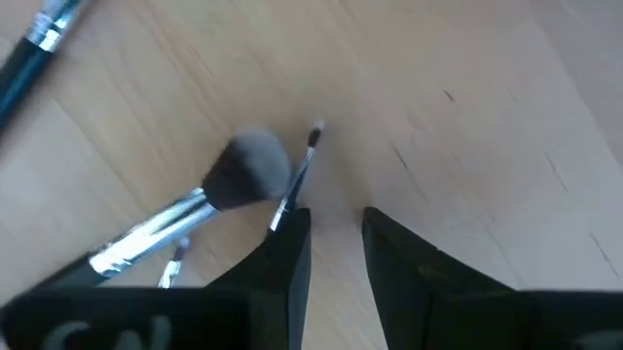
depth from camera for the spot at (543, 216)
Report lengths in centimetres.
10 cm
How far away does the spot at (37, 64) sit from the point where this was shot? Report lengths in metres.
0.09 m
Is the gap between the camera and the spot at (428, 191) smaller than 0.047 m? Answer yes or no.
no
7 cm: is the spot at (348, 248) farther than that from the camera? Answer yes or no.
yes
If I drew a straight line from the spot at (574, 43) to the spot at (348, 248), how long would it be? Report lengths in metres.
0.09 m
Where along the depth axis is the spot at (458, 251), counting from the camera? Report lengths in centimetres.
11 cm
